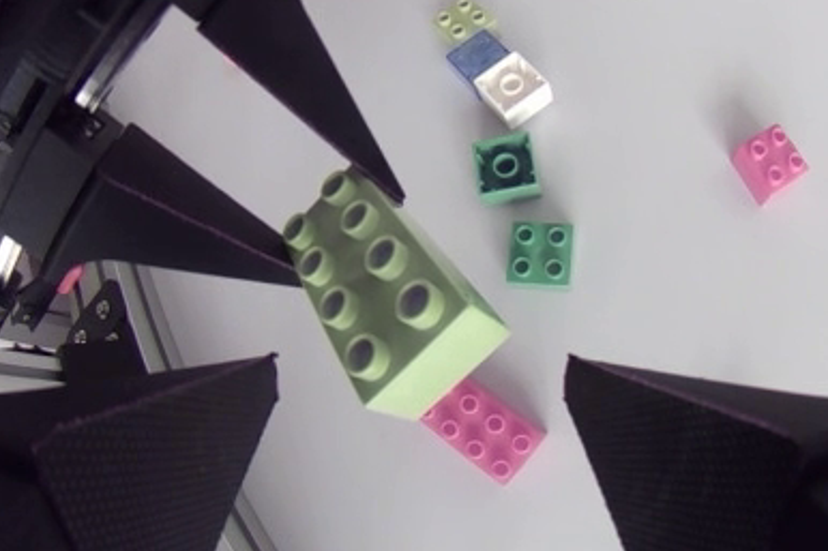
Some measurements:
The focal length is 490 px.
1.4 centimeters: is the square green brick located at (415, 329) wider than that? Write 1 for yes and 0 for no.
1
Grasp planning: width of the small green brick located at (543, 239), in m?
0.031 meters
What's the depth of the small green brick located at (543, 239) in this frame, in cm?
23.6 centimeters
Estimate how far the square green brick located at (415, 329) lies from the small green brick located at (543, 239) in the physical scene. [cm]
15.2 centimeters
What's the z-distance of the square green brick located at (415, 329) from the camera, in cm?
9.7 centimeters
